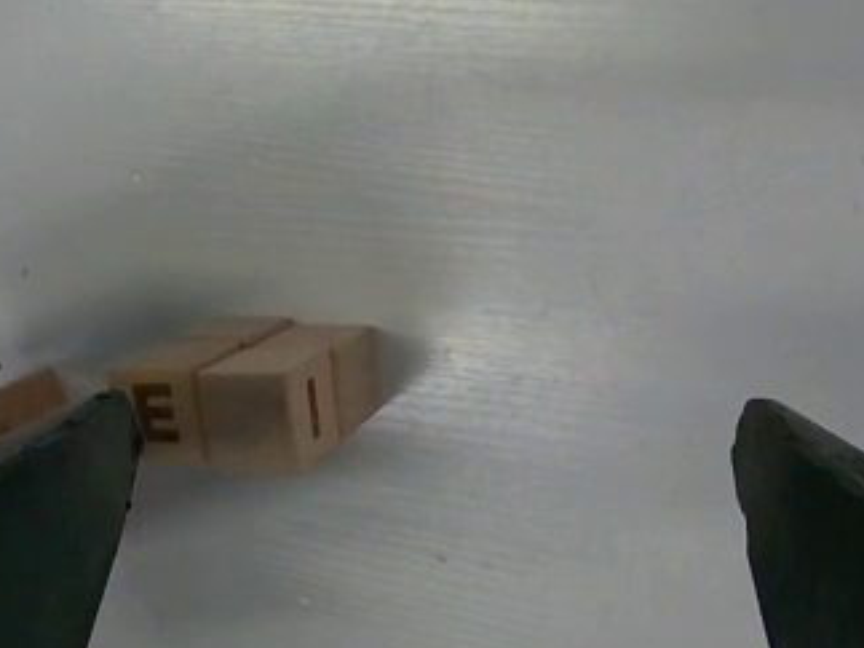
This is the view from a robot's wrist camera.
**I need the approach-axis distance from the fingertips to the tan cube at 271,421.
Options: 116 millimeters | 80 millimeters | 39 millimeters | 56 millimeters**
80 millimeters

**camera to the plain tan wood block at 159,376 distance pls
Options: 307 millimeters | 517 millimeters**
307 millimeters

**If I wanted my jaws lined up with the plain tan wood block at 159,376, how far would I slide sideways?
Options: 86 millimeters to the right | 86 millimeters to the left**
86 millimeters to the left

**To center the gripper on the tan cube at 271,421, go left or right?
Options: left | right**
left

